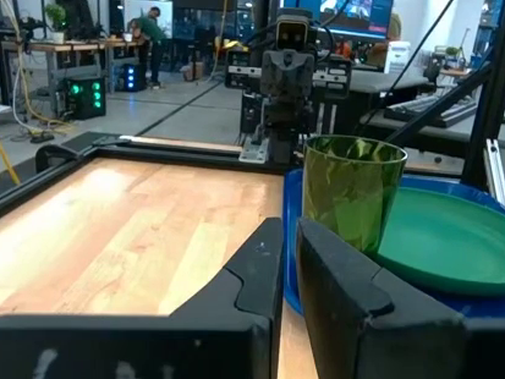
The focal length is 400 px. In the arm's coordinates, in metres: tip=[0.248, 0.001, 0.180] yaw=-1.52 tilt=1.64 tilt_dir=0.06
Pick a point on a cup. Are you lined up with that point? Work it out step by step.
Cup: at (353, 164)
Where the gripper would land if lowered vertically: below the picture
Error right in the picture ≈ 0.074 m
Error up in the picture ≈ 0.206 m
Picture right, in the arm's axes = (cos(yaw), sin(yaw)) = (cos(-1.52), sin(-1.52)) = (0.051, -0.999)
Picture up, in the arm's axes = (-sin(yaw), cos(yaw)) = (0.999, 0.051)
Move = error right × picture right + error up × picture up = 0.074 × (0.051, -0.999) + 0.206 × (0.999, 0.051) = (0.210, -0.063) m
New position = tip + move = (0.248, 0.001) + (0.210, -0.063) = (0.458, -0.062) m
Length of the move = √(0.210² + (-0.063)²) = 0.219 m
Lined up (within 0.02 m)? 0.219 ≥ 0.02, so no
